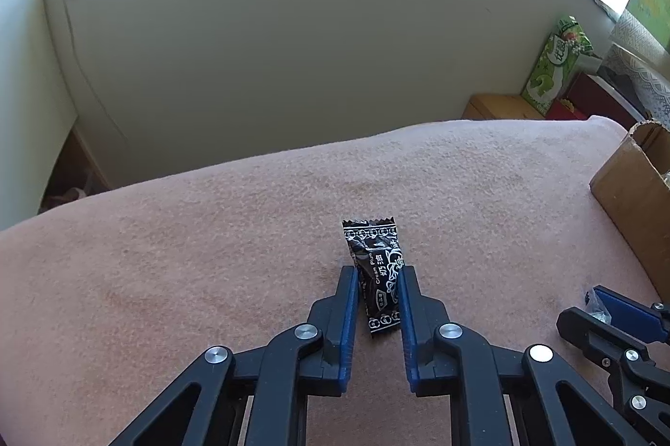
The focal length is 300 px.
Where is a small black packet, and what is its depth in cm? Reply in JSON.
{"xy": [374, 247], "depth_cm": 12.5}
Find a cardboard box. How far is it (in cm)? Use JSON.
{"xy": [630, 188], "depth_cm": 15.7}
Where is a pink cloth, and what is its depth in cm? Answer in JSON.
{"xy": [131, 295], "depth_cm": 9.8}
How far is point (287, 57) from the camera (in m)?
0.474
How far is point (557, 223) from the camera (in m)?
0.169
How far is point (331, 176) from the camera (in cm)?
16.4
